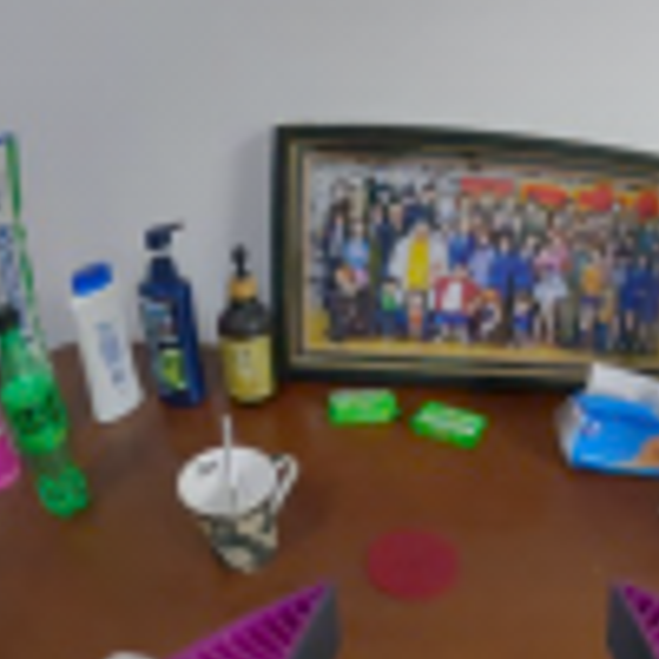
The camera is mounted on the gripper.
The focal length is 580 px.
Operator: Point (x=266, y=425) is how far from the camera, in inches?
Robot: Roughly 29.3in.
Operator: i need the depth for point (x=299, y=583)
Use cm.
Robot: That's 51.5cm.
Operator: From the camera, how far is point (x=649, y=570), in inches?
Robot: Depth: 18.9in.
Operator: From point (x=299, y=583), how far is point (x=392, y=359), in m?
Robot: They're about 0.368m apart.
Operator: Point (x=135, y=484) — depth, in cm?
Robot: Its depth is about 64.7cm.
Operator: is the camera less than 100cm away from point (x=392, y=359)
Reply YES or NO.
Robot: YES
